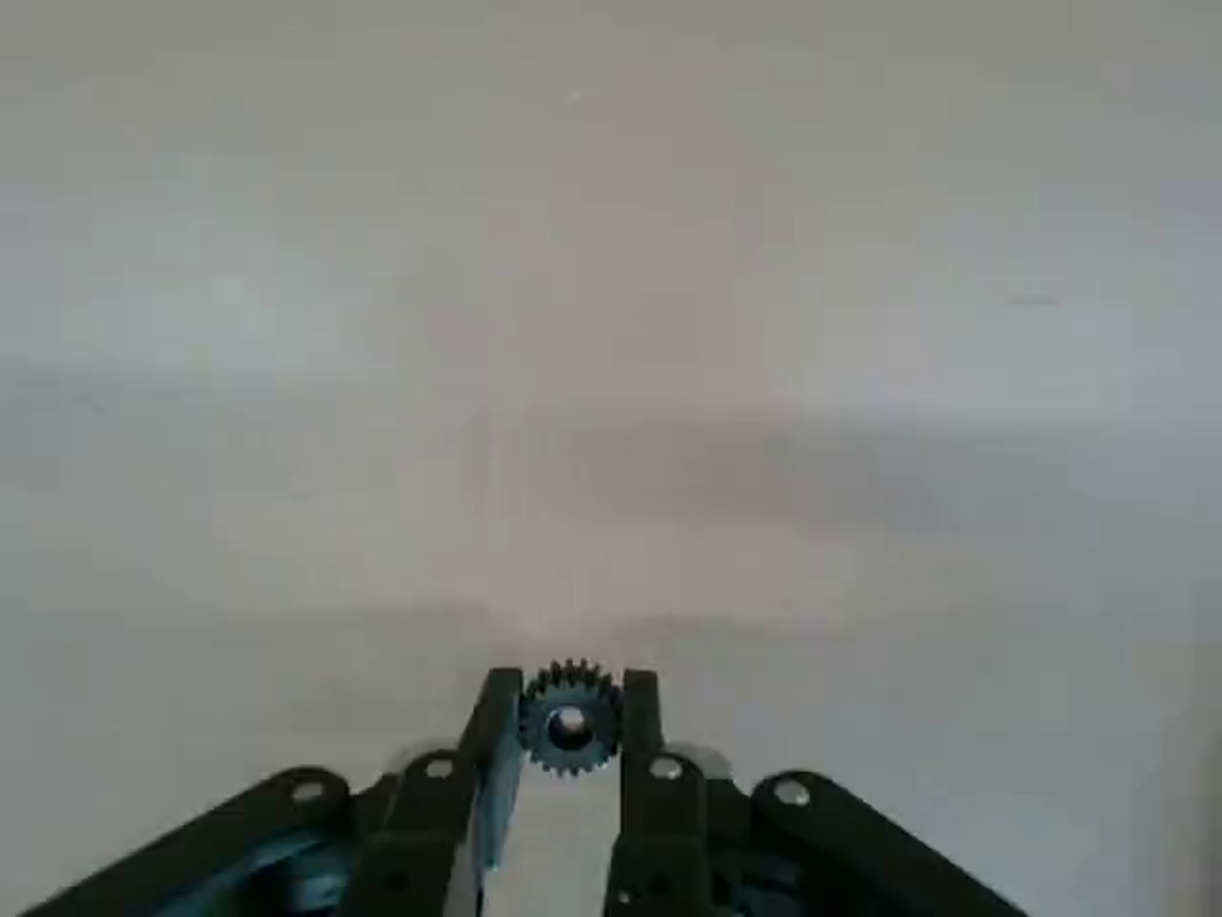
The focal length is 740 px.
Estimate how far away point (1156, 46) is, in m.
0.214
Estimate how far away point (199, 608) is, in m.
0.216
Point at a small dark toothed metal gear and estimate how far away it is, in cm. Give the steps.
Pixel: (569, 702)
Edges: (570, 660), (570, 774)
Size in the image = 774 − 660 = 114 px
Physical size ≈ 2.2 cm
Depth = focal length × physical size / size in the image = 740 × 2.2 / 114 = 14.3 cm
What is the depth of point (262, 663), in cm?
21.9
